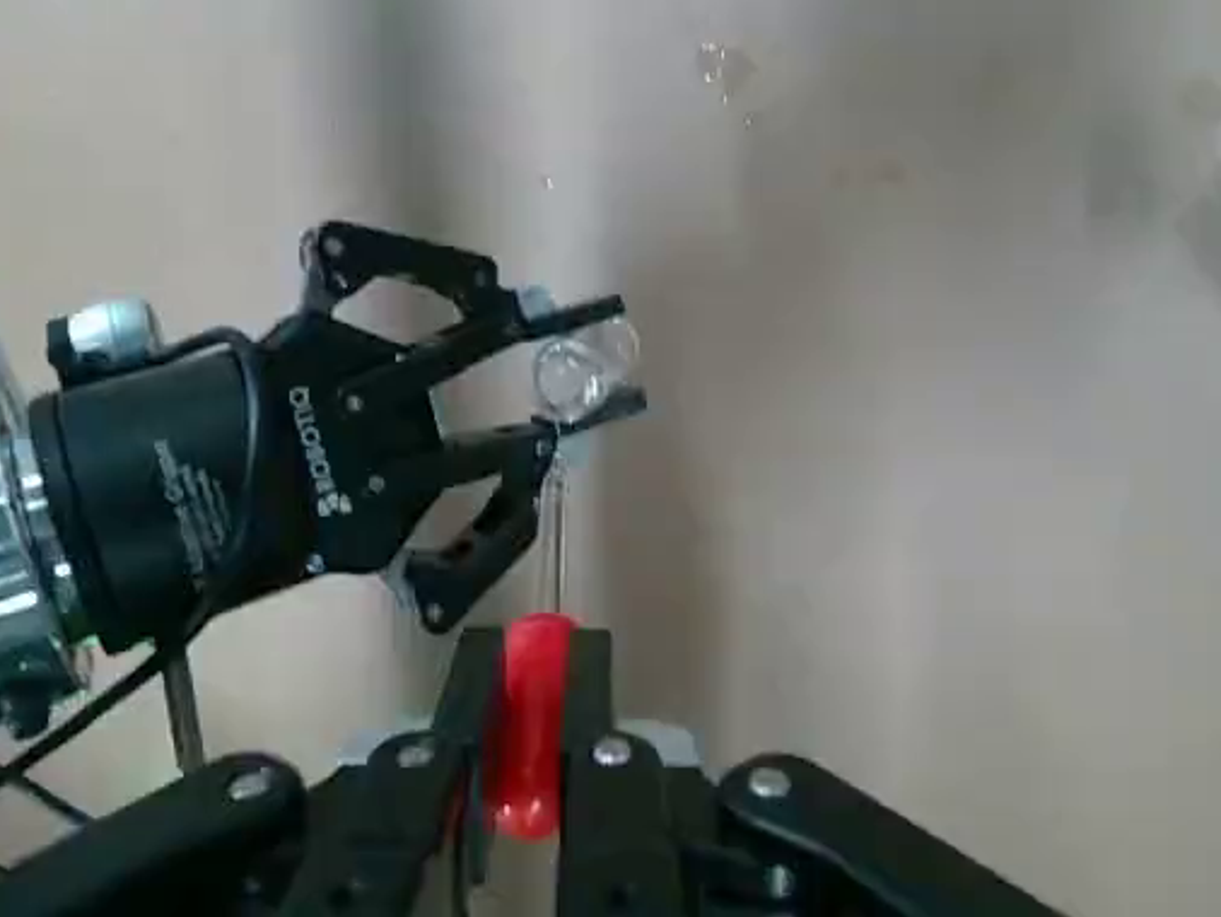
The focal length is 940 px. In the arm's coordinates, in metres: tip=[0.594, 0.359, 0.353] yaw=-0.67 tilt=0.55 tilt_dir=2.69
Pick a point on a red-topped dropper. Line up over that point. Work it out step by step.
Red-topped dropper: pixel (529, 742)
Going straight down, the gripper lands at: (953, 313)
Offset right in the picture ~ 0.011 m (measured parallel to the ground, though from here the point appears left of the landing spot)
Offset up in the picture ~ 0.004 m
Picture right, in the arm's axes = (cos(yaw), sin(yaw)) = (cos(-0.67), sin(-0.67)) = (0.784, -0.621)
Picture up, in the arm's axes = (-sin(yaw), cos(yaw)) = (0.621, 0.784)
Move = offset right * picture right + offset up * picture up = 0.011 * (0.784, -0.621) + 0.004 * (0.621, 0.784) = (0.011, -0.004) m
Goal = tip + move = (0.594, 0.359) + (0.011, -0.004) = (0.605, 0.355) m
Length of the move = sqrt(0.011**2 + (-0.004)**2) = 0.012 m
Already lined up (within 0.02 m)? 0.012 < 0.02, so yes
